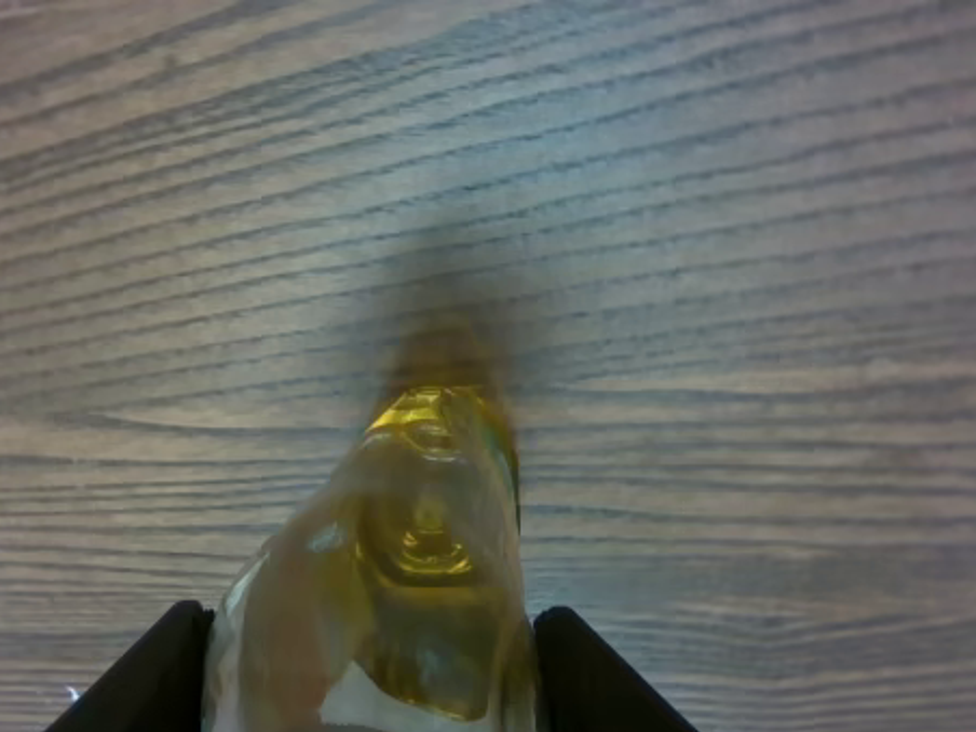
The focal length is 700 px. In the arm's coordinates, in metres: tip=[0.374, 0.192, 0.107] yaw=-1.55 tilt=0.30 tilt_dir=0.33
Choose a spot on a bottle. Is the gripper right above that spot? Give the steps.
Bottle: pixel (372, 668)
Spot straight below the gripper: (392, 643)
Gap right in the picture ~ 0.000 m
Gap up in the picture ~ 0.010 m (measured parallel to the ground, though from here the point appears below the landing spot)
Picture right, in the arm's axes = (cos(yaw), sin(yaw)) = (cos(-1.55), sin(-1.55)) = (0.021, -1.000)
Picture up, in the arm's axes = (-sin(yaw), cos(yaw)) = (1.000, 0.021)
Move = gap right * picture right + gap up * picture up = 0.000 * (0.021, -1.000) + 0.010 * (1.000, 0.021) = (0.010, 0.000) m
New position = tip + move = (0.374, 0.192) + (0.010, 0.000) = (0.384, 0.192) m
Distance to move = sqrt(0.010**2 + 0.000**2) = 0.010 m
Lined up (within 0.02 m)? 0.010 < 0.02, so yes
